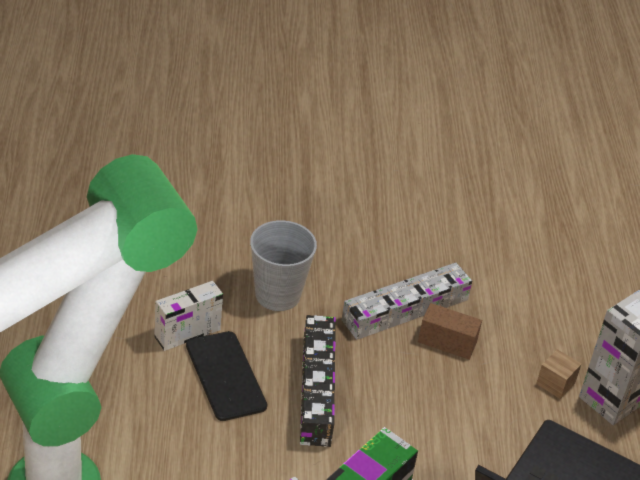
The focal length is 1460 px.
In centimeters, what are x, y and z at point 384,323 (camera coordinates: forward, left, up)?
(200.9, -8.9, -11.5)

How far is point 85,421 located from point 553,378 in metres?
0.660

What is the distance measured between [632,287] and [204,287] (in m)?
0.640

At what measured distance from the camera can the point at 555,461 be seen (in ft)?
6.105

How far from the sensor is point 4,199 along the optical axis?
2.142 meters

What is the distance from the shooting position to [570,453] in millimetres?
1873

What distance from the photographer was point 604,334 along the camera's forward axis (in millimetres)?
1872

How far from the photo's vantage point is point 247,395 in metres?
1.897

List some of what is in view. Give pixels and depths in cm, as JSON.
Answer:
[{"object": "box", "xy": [318, 381], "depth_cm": 187.7}]

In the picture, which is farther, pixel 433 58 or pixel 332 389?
pixel 433 58

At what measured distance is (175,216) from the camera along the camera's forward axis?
1.478 m

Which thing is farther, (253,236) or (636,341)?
(253,236)

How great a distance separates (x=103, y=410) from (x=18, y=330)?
0.182m

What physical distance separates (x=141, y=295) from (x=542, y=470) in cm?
59.9

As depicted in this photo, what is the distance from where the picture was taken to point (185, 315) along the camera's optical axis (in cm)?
192.8

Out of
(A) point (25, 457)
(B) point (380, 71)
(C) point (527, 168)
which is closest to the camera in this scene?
(A) point (25, 457)

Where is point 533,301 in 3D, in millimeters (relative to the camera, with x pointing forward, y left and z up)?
(2091, -306, -88)

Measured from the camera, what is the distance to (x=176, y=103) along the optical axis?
2.349m
